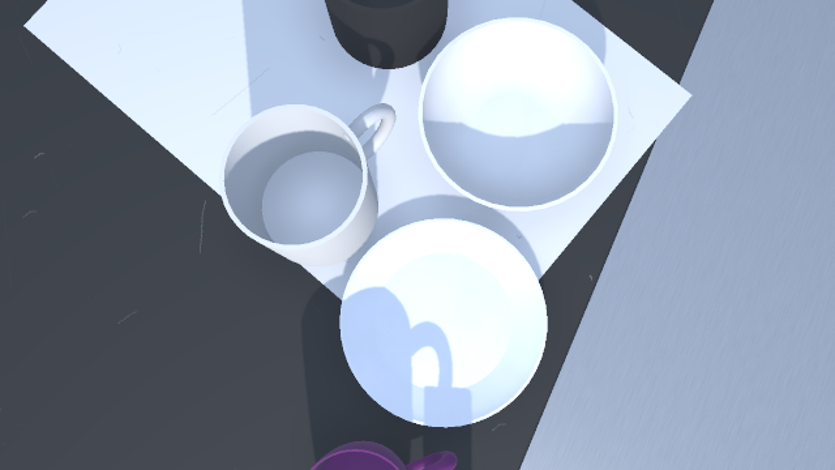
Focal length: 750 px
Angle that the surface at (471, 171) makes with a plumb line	55°
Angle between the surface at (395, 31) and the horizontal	90°
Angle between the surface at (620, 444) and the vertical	90°
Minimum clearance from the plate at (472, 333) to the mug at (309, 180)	0.7 cm
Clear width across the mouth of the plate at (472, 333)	14.7 cm
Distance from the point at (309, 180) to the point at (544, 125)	18.4 cm
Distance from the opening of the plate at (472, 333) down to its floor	1.0 cm
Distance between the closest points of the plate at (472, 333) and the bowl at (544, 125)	1.9 cm
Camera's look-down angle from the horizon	83°
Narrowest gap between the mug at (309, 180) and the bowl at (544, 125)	1.7 cm
